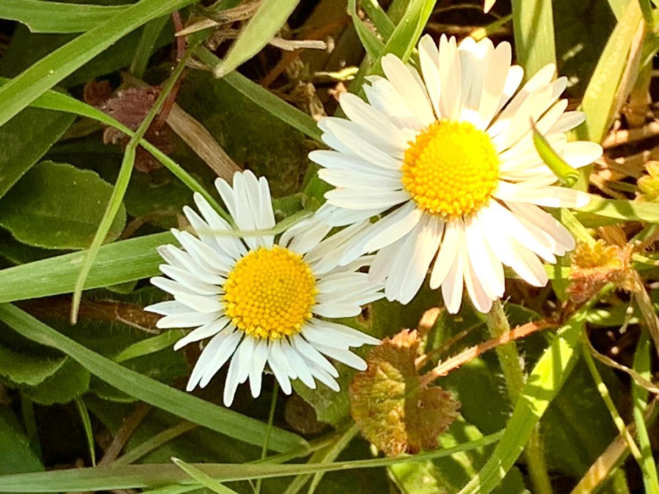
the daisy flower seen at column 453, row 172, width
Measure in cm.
Roughly 2.2 cm.
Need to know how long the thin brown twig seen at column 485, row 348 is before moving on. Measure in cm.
Roughly 1.3 cm.
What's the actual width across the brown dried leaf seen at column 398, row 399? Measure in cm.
Roughly 0.8 cm.
